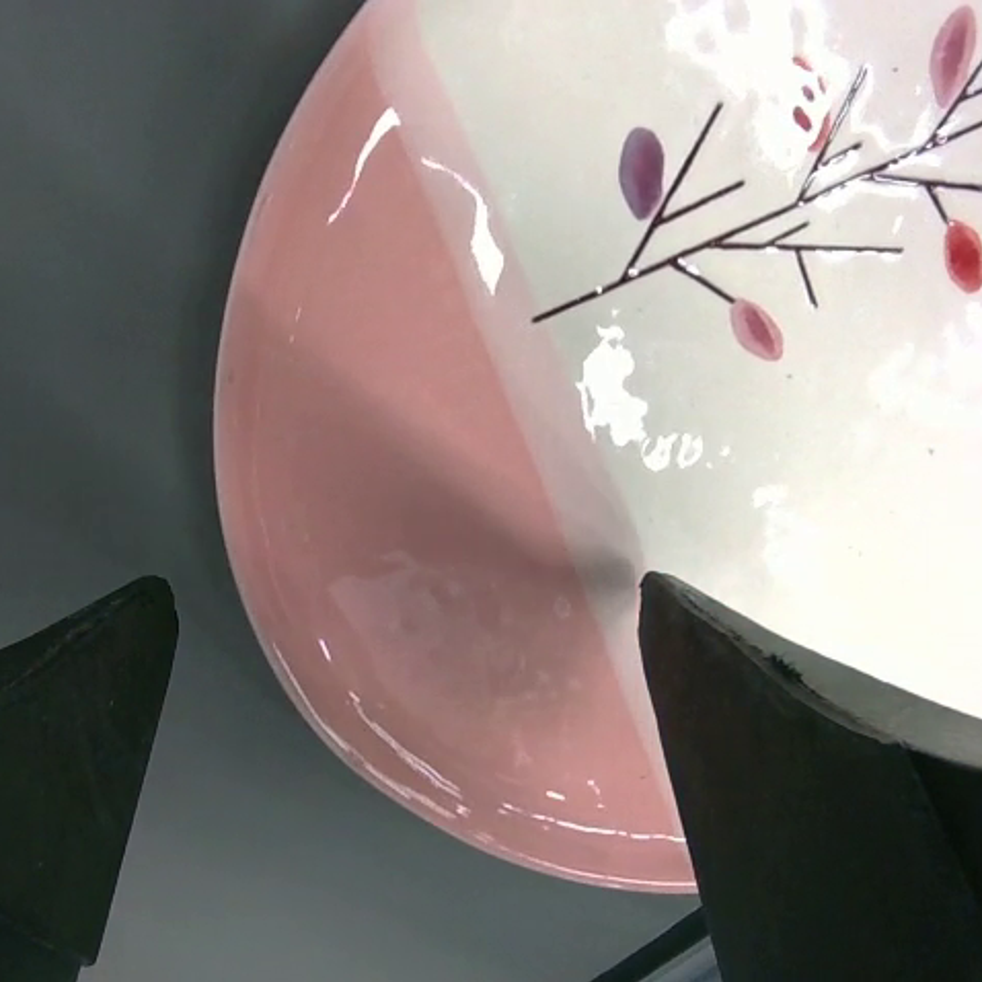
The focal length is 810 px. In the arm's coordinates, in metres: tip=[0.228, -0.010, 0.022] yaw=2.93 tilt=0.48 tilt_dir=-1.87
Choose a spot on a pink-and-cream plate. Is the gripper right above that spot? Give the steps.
Pink-and-cream plate: pixel (619, 288)
Where the gripper would land: (403, 594)
Offset right in the picture ≈ 0.036 m
Offset up in the picture ≈ 0.055 m
Picture right, in the arm's axes = (cos(yaw), sin(yaw)) = (cos(2.93), sin(2.93)) = (-0.978, 0.210)
Picture up, in the arm's axes = (-sin(yaw), cos(yaw)) = (-0.210, -0.978)
Move = offset right × picture right + offset up × picture up = 0.036 × (-0.978, 0.210) + 0.055 × (-0.210, -0.978) = (-0.047, -0.046) m
New position = tip + move = (0.228, -0.010) + (-0.047, -0.046) = (0.181, -0.056) m
Length of the move = √((-0.047)² + (-0.046)²) = 0.066 m
Lined up (within 0.02 m)? 0.066 ≥ 0.02, so no
